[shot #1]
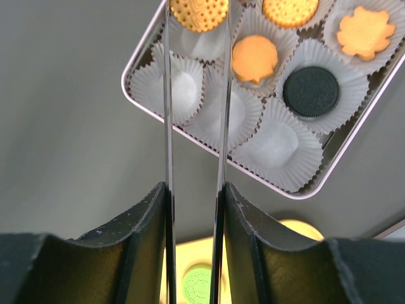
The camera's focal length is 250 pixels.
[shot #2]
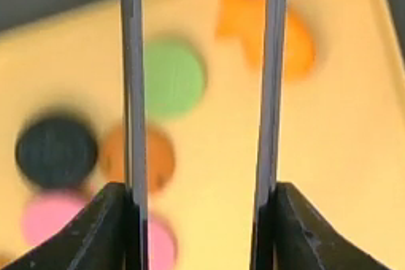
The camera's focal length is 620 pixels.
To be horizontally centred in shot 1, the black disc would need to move left.
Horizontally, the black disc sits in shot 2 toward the left.
